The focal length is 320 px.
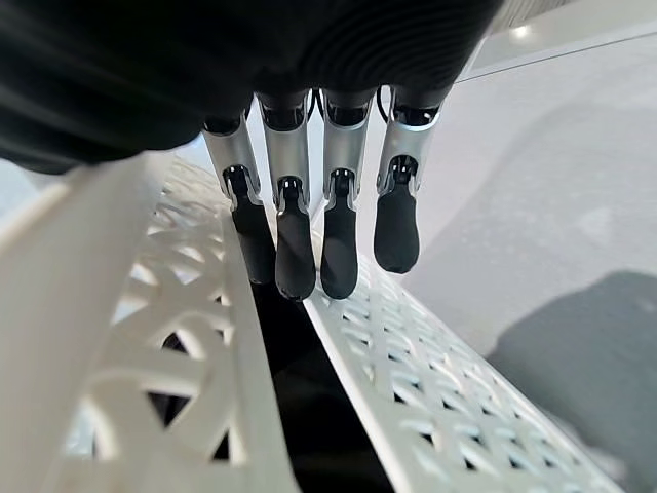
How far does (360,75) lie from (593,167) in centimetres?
10.9

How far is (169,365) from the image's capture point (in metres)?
0.060

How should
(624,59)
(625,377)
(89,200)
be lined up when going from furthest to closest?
1. (624,59)
2. (625,377)
3. (89,200)

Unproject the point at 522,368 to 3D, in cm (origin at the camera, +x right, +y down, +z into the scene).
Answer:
(8.1, 4.1, 12.6)

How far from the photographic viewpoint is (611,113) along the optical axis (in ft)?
0.393

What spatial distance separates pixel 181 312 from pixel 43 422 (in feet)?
0.094

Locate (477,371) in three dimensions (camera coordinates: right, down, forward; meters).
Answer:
(0.058, 0.039, 0.115)

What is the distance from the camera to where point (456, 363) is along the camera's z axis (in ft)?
0.374

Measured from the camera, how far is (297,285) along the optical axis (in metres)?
0.106

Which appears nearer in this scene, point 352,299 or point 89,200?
point 89,200

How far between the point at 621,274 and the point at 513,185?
0.192 feet

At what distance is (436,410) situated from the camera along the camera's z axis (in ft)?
0.273

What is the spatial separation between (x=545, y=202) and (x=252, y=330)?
130 millimetres

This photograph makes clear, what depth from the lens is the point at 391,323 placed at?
0.124 m

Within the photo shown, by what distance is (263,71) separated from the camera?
58mm

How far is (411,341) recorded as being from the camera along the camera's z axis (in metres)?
0.116

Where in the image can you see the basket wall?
[431, 390]

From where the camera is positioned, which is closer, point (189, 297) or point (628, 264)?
point (189, 297)
